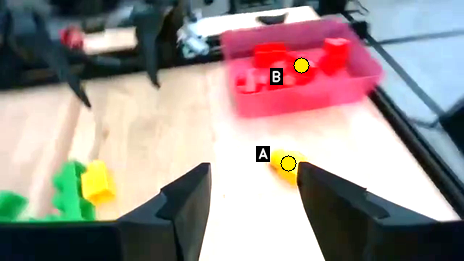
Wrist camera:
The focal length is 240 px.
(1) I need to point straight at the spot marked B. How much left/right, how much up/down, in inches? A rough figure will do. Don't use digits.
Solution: right five inches, up one inch
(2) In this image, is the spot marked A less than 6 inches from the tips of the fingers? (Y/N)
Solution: N
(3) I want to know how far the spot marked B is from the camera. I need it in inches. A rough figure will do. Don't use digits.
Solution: eighteen inches
